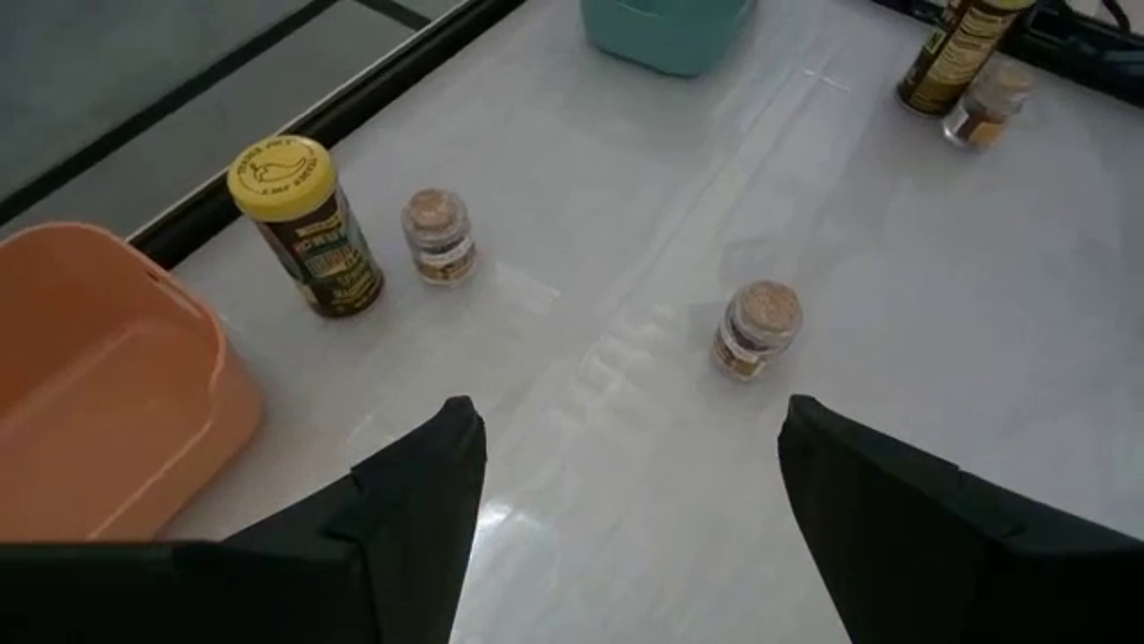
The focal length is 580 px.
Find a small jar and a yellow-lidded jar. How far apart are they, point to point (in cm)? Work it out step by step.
Small jar: pixel (760, 324), depth ≈ 31.2 cm
Yellow-lidded jar: pixel (283, 186), depth ≈ 27.9 cm
Difference in the image plane ≈ 25.1 cm
Depth difference = 31.2 - 27.9 = 3.3 cm
Total distance = sqrt(difference in the image plane^2 + depth difference^2) = sqrt(25.1^2 + 3.3^2) = 25.3 cm
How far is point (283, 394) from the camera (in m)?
0.343
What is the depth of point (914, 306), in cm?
39.0
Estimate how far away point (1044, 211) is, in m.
0.437
